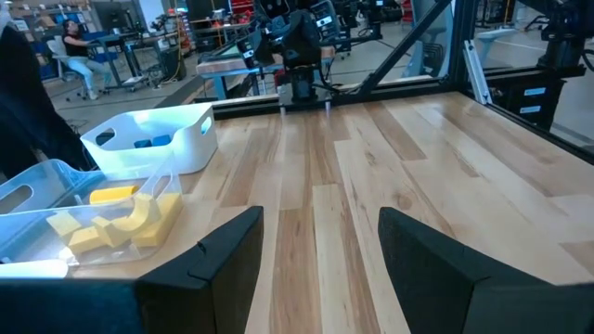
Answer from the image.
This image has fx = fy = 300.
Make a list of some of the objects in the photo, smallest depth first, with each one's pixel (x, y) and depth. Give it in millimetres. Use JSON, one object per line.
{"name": "yellow block", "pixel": [63, 224], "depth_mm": 313}
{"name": "clear plastic bin", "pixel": [136, 212], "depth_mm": 315}
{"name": "yellow block", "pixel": [112, 237], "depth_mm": 323}
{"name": "yellow block", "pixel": [84, 239], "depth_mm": 324}
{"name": "yellow block", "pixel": [146, 211], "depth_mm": 329}
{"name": "yellow block", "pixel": [170, 205], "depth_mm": 393}
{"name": "yellow block", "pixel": [105, 195], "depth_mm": 416}
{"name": "white plastic bin", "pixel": [191, 128], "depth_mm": 473}
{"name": "blue block", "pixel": [161, 140], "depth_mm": 569}
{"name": "blue block", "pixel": [140, 144], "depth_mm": 570}
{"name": "black box", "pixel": [536, 102], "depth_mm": 734}
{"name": "office chair", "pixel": [57, 46], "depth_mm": 3682}

